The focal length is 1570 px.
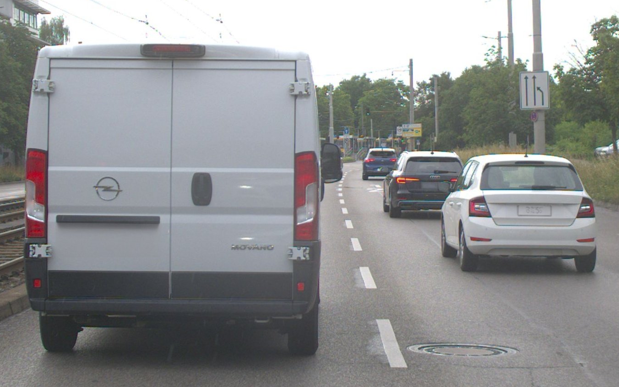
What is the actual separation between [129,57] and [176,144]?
2.06ft

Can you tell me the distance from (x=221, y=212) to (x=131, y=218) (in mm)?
571

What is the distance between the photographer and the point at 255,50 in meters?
9.95

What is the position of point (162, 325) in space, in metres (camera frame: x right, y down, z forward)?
(-0.91, 0.82, 9.80)

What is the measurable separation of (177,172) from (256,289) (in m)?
0.89

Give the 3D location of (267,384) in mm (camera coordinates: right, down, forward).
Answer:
(-272, 1231, 10186)

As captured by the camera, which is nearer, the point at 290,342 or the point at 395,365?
the point at 290,342

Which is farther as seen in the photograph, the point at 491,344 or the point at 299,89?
the point at 491,344

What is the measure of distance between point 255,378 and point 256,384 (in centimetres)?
11

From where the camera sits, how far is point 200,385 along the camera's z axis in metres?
10.0

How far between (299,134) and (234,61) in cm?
62

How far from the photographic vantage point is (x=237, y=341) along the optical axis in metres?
10.8

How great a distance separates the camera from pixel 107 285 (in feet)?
32.6

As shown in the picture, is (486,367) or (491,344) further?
(491,344)

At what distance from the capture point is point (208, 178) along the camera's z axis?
32.5 feet

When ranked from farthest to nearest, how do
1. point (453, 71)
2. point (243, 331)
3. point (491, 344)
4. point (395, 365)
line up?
point (453, 71), point (491, 344), point (395, 365), point (243, 331)

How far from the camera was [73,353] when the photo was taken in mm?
11027

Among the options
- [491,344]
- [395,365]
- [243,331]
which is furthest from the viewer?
[491,344]

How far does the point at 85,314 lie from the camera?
995 cm

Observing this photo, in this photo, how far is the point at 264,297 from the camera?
9.90 meters

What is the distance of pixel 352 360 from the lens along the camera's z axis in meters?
11.4

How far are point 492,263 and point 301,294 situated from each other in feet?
28.7

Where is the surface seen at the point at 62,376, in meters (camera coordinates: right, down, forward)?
(-1.66, 1.22, 10.55)
